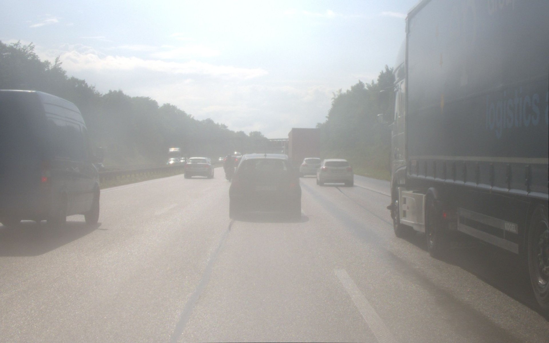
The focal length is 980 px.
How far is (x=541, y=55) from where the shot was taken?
905 cm

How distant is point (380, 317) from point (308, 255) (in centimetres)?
580

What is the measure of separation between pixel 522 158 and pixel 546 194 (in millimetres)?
953

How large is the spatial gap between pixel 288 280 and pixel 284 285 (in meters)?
0.50

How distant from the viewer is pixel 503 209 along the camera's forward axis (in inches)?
488

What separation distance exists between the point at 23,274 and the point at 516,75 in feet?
21.7

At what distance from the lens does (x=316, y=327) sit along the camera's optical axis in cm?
886

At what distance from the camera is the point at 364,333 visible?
28.3ft

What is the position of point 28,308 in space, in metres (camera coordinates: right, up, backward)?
(-2.45, -1.40, -9.83)

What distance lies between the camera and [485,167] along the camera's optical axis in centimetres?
1151

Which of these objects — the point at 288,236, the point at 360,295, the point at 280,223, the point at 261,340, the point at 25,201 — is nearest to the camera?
the point at 261,340

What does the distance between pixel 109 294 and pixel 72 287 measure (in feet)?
2.07

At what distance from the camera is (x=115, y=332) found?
27.9 feet

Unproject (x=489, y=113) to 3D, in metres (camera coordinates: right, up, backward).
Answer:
(2.48, 0.61, -11.18)

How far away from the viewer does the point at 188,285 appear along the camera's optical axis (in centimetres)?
1181

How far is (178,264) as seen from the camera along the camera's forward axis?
13.9 m

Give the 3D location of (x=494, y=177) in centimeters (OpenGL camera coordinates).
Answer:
(247, -11, -1088)

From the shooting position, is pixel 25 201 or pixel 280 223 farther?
pixel 280 223

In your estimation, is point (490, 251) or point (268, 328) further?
point (490, 251)

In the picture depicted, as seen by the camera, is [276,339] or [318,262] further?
[318,262]

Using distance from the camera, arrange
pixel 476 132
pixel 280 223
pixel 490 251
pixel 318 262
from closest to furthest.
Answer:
pixel 476 132 → pixel 490 251 → pixel 318 262 → pixel 280 223

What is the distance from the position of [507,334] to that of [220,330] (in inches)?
99.8

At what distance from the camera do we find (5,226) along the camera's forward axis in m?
17.1
